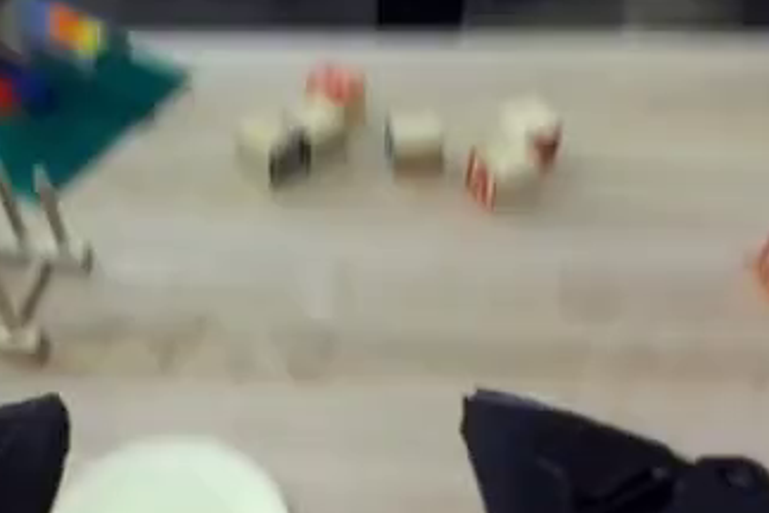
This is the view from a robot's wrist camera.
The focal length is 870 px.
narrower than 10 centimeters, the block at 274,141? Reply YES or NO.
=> YES.
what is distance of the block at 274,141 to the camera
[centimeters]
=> 52.8 centimeters.
